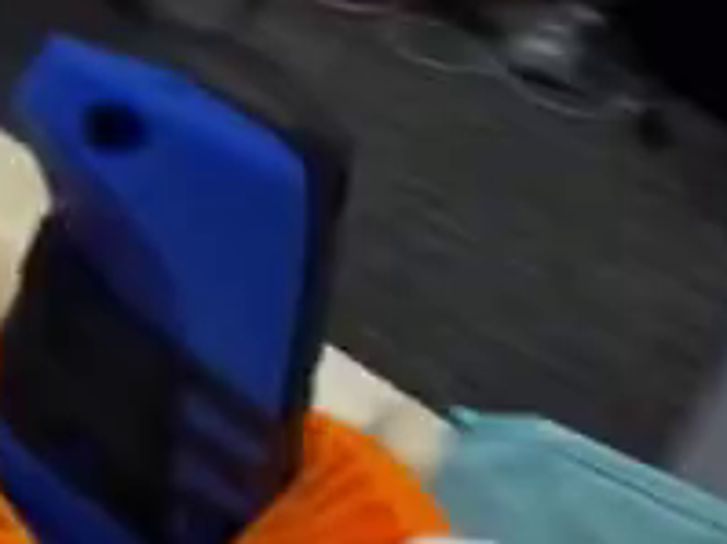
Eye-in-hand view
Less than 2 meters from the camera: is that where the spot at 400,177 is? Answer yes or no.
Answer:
No.
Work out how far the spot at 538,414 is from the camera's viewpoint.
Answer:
Around 228 centimeters.
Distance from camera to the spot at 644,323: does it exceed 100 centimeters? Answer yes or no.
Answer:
Yes.
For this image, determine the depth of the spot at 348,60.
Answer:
Around 309 centimeters.
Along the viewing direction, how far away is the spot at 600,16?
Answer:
Around 348 centimeters.
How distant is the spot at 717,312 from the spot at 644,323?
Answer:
Around 17 centimeters.
